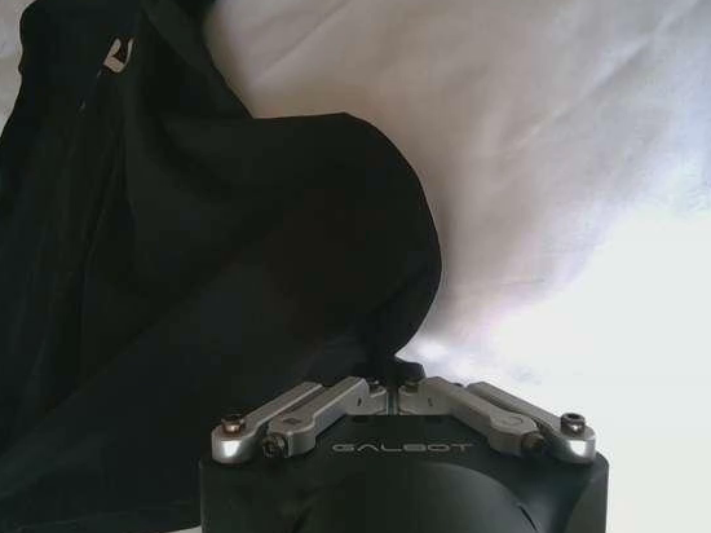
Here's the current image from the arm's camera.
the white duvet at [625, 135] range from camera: 0.180 m
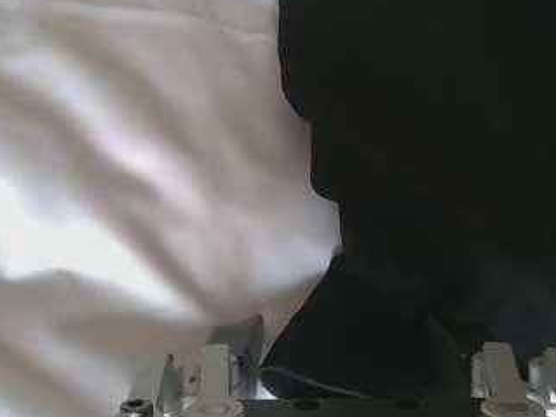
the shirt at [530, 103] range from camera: 0.323 m
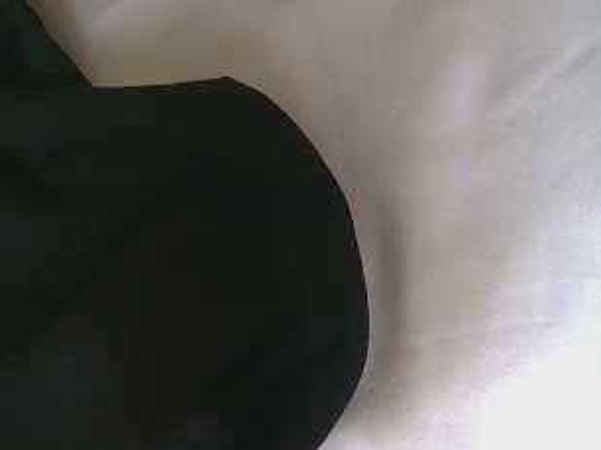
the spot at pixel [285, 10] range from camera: 0.254 m
